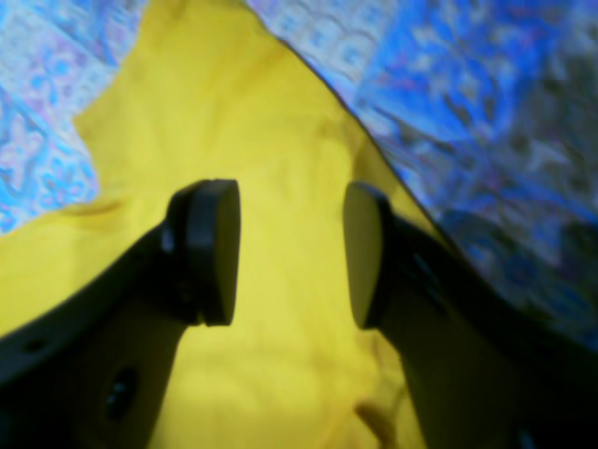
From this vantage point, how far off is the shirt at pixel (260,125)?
10.1in
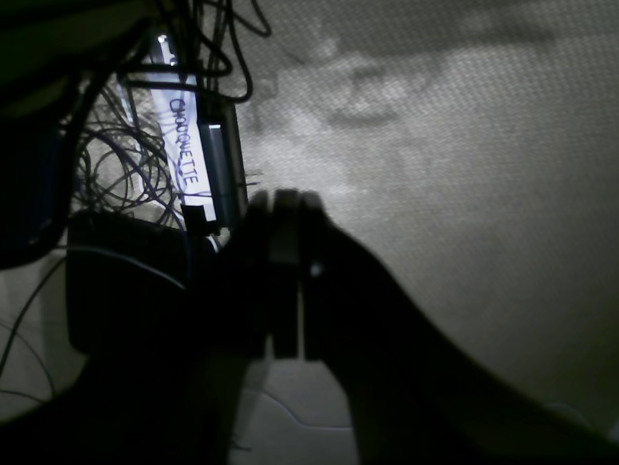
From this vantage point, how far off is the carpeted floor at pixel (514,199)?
29.9in
